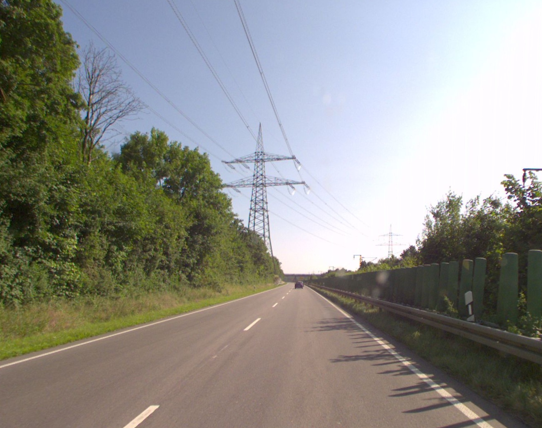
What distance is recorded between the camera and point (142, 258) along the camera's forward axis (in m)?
24.9

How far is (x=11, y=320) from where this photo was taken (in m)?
12.1

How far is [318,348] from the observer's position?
8719mm

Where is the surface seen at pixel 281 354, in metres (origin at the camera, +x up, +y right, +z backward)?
(-2.90, 0.24, -8.04)

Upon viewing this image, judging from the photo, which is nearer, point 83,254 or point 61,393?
point 61,393

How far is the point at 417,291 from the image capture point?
11365 millimetres

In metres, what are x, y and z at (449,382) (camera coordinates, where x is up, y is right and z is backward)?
(-2.42, 2.63, -5.39)

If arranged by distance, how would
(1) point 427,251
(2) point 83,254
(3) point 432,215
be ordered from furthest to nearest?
1. (2) point 83,254
2. (1) point 427,251
3. (3) point 432,215

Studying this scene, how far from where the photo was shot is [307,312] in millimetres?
18990

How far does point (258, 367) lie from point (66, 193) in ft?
45.0

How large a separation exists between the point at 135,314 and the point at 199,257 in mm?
17459

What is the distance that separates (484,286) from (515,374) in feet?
7.89

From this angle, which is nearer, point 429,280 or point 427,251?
point 429,280

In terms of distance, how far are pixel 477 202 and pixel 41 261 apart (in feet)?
54.8

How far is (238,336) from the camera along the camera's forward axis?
10968mm

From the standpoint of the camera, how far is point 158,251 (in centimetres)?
2767

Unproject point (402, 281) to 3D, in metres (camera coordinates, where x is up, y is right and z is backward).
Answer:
(-2.32, 4.58, -13.37)

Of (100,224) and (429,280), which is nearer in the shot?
(429,280)

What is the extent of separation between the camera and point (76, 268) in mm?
17962

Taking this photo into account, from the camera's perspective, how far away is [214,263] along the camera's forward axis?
45.8 meters

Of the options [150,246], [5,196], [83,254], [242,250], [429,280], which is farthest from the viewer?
[242,250]

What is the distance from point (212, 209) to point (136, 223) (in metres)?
17.9

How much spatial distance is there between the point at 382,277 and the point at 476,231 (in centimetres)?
478
